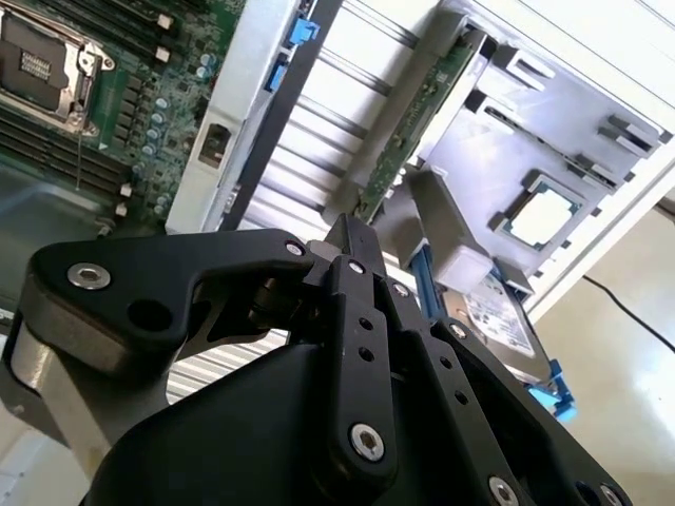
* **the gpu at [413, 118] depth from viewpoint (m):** 0.295
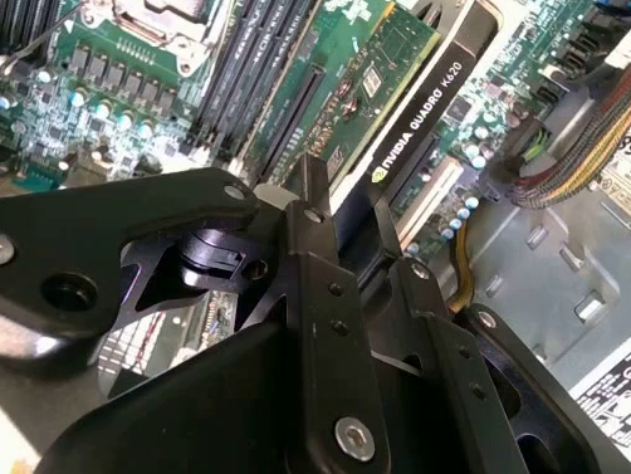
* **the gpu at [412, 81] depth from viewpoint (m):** 0.129
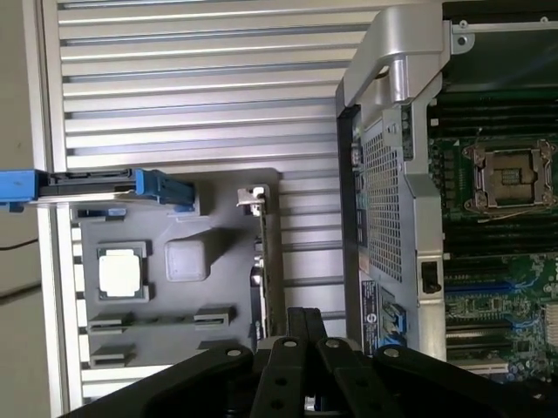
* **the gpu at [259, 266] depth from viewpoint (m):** 0.305
